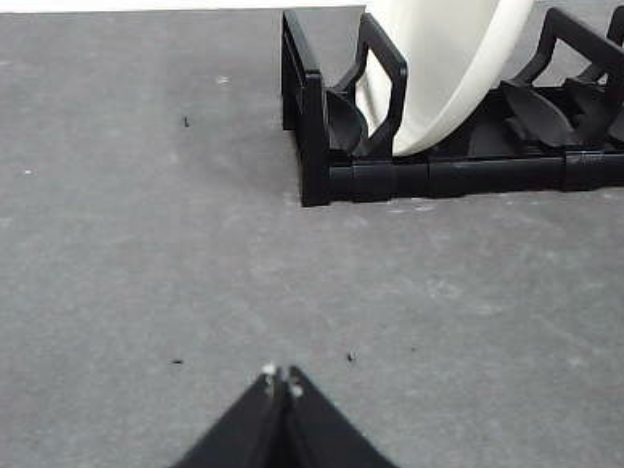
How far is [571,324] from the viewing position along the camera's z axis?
33.8 centimetres

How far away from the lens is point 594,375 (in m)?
0.309

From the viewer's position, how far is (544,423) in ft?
0.940

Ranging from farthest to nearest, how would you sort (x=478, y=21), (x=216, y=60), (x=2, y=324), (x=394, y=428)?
(x=216, y=60) → (x=478, y=21) → (x=2, y=324) → (x=394, y=428)

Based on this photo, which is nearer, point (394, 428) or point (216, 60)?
point (394, 428)

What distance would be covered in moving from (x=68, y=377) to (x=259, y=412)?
210 mm

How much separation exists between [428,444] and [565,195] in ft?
0.714

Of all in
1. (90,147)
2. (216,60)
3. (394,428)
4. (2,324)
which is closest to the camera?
(394,428)

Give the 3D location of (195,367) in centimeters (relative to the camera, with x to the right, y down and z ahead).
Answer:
(-4.9, 5.6, 30.3)

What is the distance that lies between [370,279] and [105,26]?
17.45 inches

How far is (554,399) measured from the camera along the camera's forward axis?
297mm

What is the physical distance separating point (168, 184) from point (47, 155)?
89 mm

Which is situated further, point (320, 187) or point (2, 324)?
point (320, 187)

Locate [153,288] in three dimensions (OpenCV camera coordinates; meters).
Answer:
(-0.076, 0.026, 0.347)

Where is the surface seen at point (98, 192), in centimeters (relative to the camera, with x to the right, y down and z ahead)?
(-12.5, -2.5, 42.3)

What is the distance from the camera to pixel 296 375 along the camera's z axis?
0.430 ft

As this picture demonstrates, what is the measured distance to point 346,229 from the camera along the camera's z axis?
40.0 cm

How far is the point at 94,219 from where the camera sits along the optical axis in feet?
1.304

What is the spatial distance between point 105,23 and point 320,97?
369mm

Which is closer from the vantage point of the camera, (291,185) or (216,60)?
(291,185)

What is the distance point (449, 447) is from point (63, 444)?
5.64 inches

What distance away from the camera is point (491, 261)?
378 mm

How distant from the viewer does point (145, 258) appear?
0.369m
